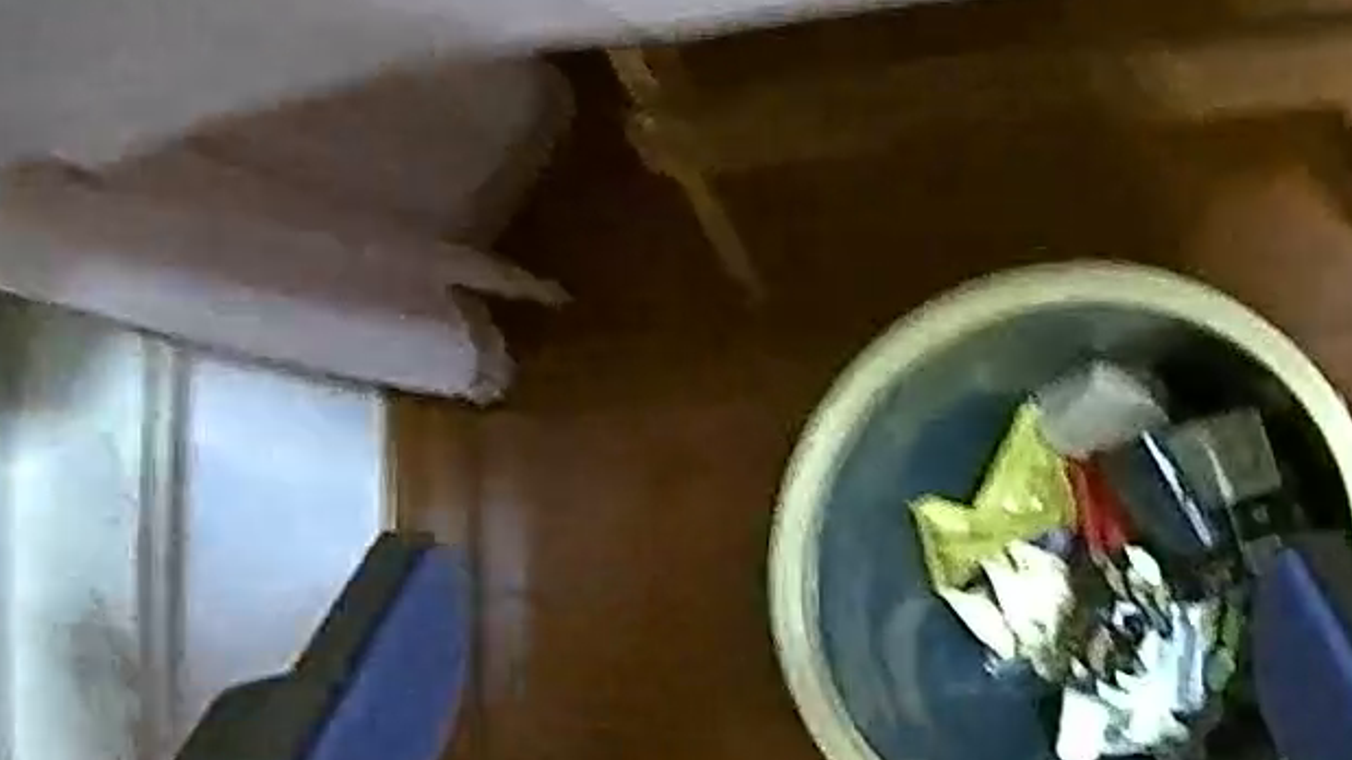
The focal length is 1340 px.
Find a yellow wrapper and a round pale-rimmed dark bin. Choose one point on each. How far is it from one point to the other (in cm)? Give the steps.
Yellow wrapper: at (1018, 503), depth ~ 63.2 cm
Round pale-rimmed dark bin: at (896, 413), depth ~ 56.5 cm
Offset in the image plane ~ 8.3 cm
Depth offset = 63.2 - 56.5 = 6.7 cm
Total distance = sqrt(offset in the image plane**2 + depth offset**2) = sqrt(8.3**2 + 6.7**2) = 10.7 cm
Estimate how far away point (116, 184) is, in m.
0.524
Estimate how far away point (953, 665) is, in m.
0.630
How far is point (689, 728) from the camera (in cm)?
77.7
